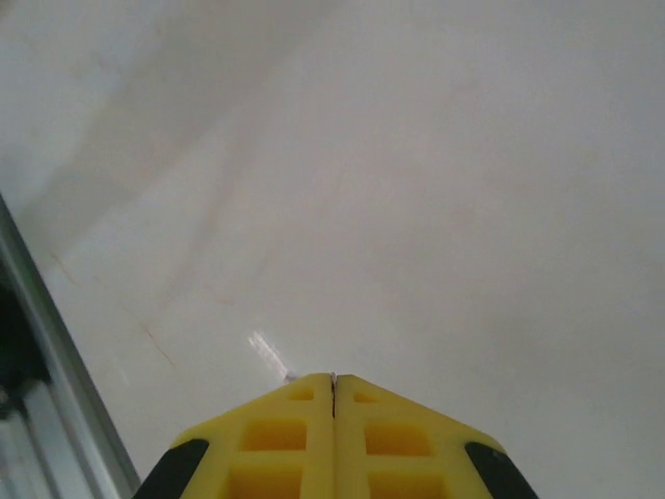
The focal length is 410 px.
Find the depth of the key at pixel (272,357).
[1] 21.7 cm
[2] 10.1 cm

[1]

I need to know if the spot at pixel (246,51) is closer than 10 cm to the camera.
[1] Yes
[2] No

[2]

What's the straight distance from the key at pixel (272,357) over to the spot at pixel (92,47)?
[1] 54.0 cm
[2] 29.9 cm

[2]

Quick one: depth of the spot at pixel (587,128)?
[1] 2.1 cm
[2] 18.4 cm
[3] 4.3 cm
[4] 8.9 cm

[2]

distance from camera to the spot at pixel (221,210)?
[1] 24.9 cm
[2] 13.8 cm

[1]

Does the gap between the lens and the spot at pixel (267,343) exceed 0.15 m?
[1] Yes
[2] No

[1]

